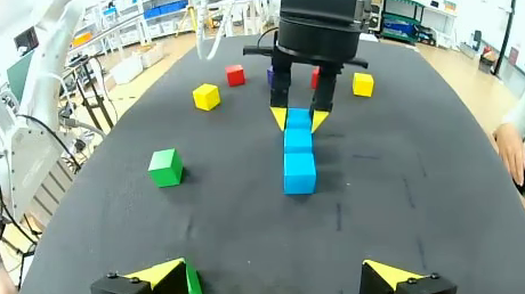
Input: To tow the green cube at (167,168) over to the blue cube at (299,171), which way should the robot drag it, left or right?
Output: Right.
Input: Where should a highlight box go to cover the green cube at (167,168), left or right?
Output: Left.
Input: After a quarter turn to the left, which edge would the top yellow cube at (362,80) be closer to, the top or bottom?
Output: Top.
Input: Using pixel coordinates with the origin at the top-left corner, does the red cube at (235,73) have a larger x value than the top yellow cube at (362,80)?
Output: No.
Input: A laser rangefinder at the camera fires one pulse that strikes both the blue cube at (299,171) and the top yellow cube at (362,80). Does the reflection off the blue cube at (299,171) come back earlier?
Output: Yes.
